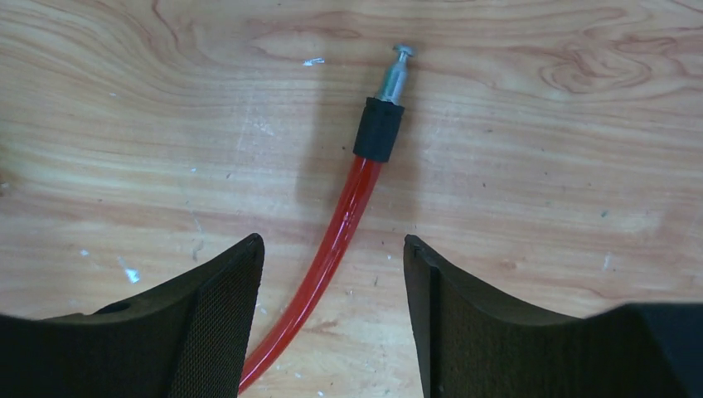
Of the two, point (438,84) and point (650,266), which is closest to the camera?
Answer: Pretty sure it's point (438,84).
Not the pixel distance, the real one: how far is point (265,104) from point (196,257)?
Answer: Around 3.8 inches.
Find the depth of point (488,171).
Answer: About 6.7 inches.
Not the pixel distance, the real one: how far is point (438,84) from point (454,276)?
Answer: Around 3.7 inches.
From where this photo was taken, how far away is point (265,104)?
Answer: Depth: 6.5 inches.
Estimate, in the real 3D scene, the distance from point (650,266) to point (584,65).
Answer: Estimated: 4.5 inches.
